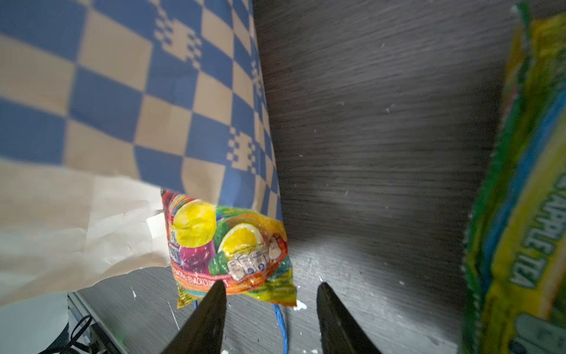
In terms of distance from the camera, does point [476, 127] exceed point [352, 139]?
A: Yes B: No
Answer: B
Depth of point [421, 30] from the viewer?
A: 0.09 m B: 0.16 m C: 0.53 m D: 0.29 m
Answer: A
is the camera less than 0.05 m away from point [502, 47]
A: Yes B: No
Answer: B
